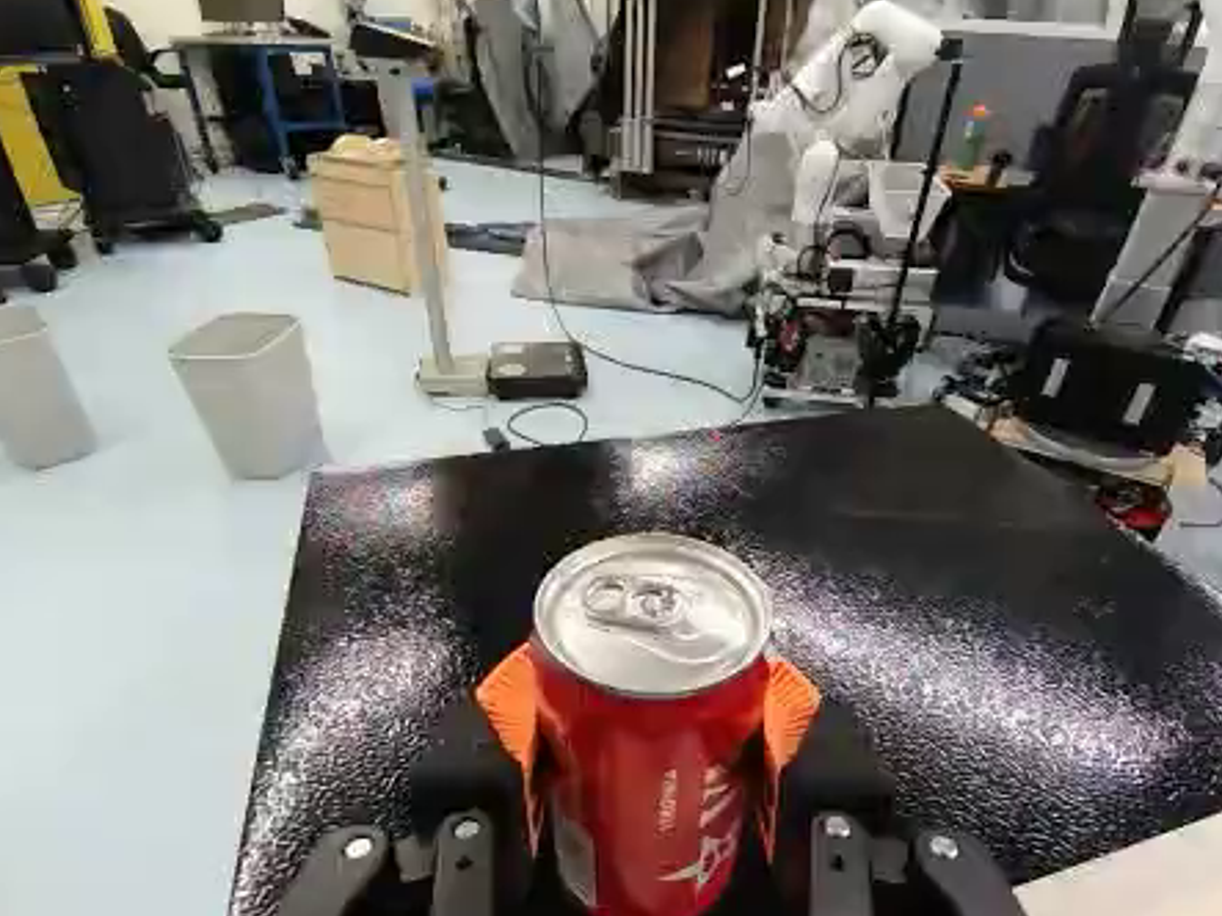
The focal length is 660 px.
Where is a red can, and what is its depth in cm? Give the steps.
Position in the image: (649, 795)
Opposite edges: (543, 725), (749, 737)
Size in pixels = sqrt((749 - 543)**2 + (737 - 725)**2) = 206 px
Actual size ~ 5.1 cm
Distance from the camera = focal length * actual size / size in pixels = 660 * 5.1 / 206 = 16.3 cm
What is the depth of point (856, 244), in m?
2.228
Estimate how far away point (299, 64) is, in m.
5.258
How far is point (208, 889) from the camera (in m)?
0.963
